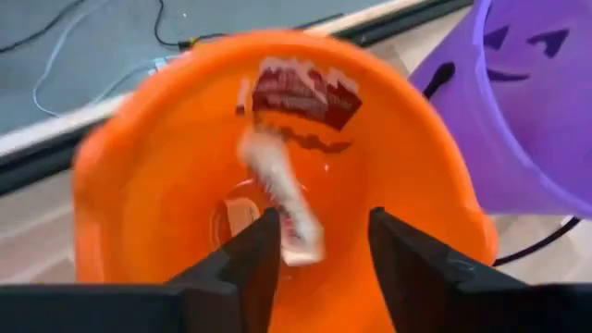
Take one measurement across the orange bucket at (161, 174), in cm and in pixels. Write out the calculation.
Real span: about 16.4 cm
Edges: (75, 182), (469, 182)
Apparent span = 469 - 75 = 394 px
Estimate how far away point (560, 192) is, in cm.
16.0
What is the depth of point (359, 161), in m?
0.201
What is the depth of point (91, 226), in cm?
10.1
